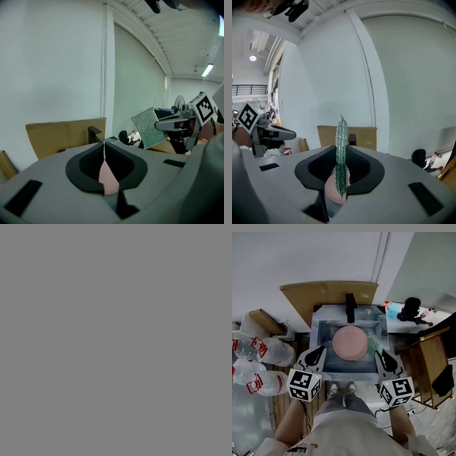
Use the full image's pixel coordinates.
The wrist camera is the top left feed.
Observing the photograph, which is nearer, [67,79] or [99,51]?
[67,79]

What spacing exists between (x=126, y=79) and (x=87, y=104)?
74.0 centimetres

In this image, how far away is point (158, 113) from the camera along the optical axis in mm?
914

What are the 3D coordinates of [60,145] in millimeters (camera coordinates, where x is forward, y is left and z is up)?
(363, 360, -245)

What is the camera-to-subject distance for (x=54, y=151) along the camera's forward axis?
33.5 cm

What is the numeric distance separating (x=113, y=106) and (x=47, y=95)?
52.6 centimetres

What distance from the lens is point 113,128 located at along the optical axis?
0.956 meters

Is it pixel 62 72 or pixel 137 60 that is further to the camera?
pixel 137 60

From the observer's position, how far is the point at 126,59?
0.874 meters

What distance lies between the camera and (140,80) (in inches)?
46.70

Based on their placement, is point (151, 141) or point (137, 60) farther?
point (137, 60)

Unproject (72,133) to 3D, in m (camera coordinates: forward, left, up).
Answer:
(0.408, 0.283, -0.159)

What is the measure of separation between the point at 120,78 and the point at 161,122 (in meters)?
0.845

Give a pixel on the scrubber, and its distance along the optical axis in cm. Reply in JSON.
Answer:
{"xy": [150, 127], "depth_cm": 21.2}

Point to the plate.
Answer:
[108,179]

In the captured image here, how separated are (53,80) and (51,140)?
408 millimetres

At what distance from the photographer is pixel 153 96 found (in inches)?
67.97

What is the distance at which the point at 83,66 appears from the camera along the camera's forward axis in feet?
1.325

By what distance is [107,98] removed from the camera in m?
0.555
